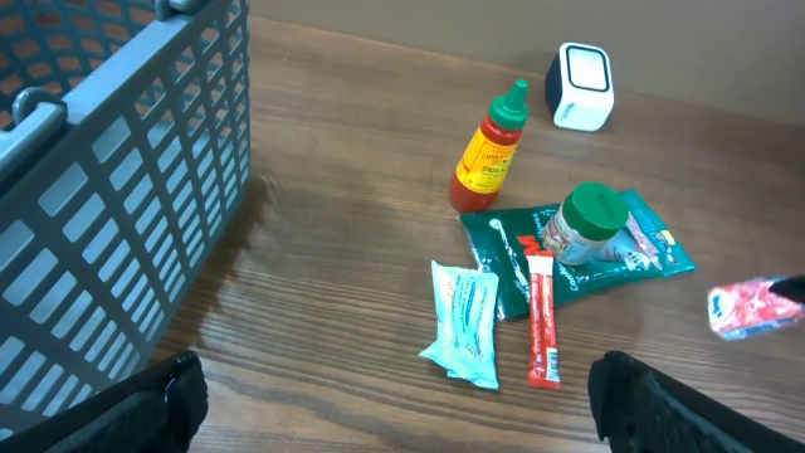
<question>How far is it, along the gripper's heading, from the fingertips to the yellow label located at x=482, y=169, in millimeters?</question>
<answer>About 380 millimeters.</answer>
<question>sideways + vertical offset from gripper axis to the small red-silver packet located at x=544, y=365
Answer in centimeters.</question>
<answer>Aligning the claw with the small red-silver packet located at x=544, y=365 in the gripper frame takes 14.3 centimeters right and 23.8 centimeters down.</answer>
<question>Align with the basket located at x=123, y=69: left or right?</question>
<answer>Left for the basket located at x=123, y=69.</answer>
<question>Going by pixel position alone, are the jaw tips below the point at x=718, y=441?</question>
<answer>No.</answer>
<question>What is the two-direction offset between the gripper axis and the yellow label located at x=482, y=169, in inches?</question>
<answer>The alignment correction needed for the yellow label located at x=482, y=169 in the gripper frame is 3.5 inches right and 2.9 inches down.</answer>
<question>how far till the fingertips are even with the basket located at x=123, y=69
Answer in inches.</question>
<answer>Estimated 5.1 inches.</answer>
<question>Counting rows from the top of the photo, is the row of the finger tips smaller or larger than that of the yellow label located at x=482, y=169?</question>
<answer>The row number is larger for the finger tips.</answer>
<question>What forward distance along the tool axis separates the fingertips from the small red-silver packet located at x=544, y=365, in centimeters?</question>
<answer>The small red-silver packet located at x=544, y=365: 24.2 centimeters.</answer>
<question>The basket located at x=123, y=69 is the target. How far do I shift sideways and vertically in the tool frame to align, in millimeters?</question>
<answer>The in-plane displacement from the gripper axis to the basket located at x=123, y=69 amounts to 130 millimeters left and 55 millimeters up.</answer>
